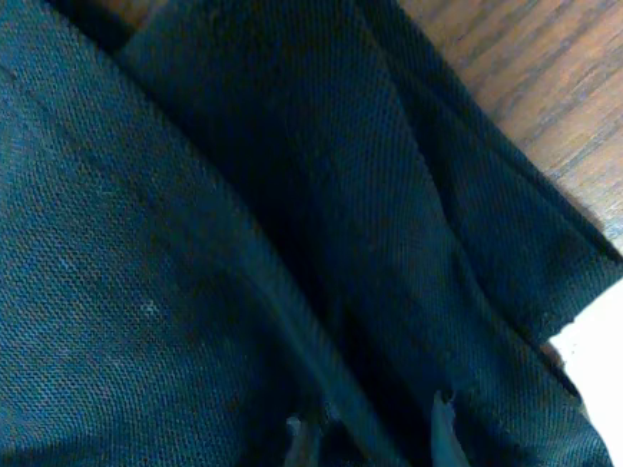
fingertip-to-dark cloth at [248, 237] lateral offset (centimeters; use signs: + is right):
-2.3
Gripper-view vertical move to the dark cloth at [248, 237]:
up
